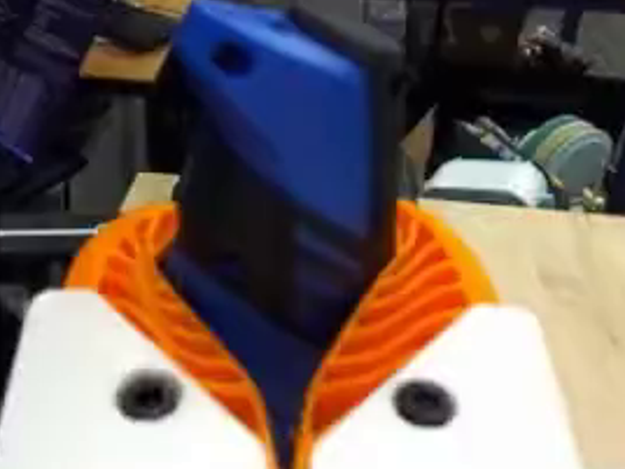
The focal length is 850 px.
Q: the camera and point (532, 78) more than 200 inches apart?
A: no
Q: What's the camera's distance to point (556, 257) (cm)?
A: roughly 85.1 centimeters
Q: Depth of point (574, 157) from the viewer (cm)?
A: roughly 116.6 centimeters
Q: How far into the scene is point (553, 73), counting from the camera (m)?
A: roughly 2.523 meters
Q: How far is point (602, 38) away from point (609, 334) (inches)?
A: roughly 141.0 inches
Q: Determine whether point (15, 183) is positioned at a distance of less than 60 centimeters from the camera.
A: no
